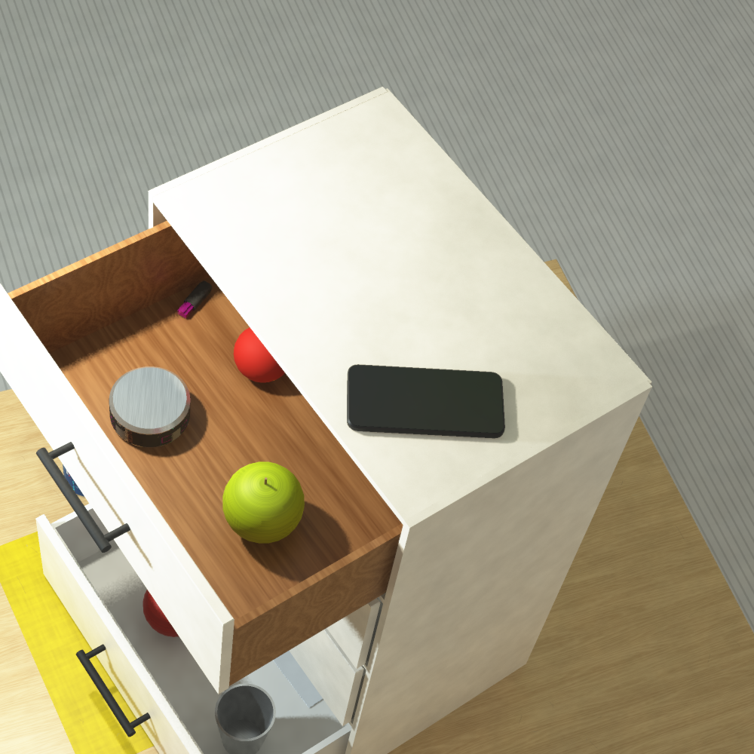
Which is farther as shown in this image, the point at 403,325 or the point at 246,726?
the point at 246,726

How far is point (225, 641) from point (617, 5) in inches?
107.65

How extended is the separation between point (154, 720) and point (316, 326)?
24.84 inches

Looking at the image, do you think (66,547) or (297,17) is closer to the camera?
(66,547)

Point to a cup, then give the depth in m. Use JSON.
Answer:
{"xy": [244, 718], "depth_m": 2.071}

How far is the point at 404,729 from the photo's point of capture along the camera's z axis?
6.713ft

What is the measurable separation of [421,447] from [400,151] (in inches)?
14.78

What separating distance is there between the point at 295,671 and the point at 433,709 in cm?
19.3

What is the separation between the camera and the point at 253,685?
2.012m

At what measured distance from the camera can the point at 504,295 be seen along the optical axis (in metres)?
1.656

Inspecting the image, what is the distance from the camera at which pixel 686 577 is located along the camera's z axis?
2279 mm

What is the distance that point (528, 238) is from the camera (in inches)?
134.61

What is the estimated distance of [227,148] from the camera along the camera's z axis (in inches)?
136.55

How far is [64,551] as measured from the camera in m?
2.012

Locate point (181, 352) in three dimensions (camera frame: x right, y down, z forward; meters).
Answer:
(-0.215, -0.027, 1.773)

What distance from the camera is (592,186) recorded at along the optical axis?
3.520 m

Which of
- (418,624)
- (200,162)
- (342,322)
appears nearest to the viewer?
(342,322)

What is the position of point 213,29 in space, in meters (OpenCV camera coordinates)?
(-0.373, -0.789, 3.660)

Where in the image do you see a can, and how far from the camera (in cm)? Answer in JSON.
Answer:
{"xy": [149, 406], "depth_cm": 168.9}
